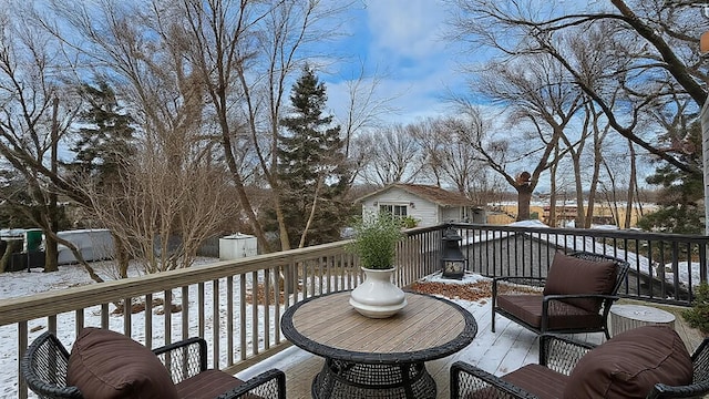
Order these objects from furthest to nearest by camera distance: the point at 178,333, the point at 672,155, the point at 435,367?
the point at 672,155, the point at 178,333, the point at 435,367

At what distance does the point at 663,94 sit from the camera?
28.2ft

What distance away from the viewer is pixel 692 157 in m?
9.19

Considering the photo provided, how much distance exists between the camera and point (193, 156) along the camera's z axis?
26.6 ft

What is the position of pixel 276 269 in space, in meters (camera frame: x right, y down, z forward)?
(-0.63, 0.57, 3.04)

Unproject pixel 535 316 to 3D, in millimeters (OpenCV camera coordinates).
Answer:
(1456, 939, 3027)

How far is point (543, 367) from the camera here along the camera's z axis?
202 cm

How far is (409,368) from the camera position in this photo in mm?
2232

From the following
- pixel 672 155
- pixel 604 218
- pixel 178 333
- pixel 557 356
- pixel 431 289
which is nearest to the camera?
pixel 557 356

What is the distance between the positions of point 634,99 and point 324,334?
11.0m

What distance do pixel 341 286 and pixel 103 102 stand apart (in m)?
8.11

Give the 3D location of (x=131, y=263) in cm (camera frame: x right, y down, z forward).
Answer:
(-575, 164, 970)

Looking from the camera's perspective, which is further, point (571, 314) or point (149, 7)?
point (149, 7)

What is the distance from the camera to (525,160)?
55.5ft

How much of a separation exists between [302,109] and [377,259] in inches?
495

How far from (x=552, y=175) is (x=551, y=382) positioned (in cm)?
1704

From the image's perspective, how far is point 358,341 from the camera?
6.63 feet

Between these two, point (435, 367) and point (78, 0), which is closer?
point (435, 367)

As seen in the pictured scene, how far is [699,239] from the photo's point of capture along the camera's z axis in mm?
4320

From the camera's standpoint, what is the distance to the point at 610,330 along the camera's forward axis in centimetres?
330

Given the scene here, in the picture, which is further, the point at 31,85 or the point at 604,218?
the point at 604,218

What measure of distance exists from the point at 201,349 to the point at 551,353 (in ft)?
6.56

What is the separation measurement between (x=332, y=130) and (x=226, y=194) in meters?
5.74
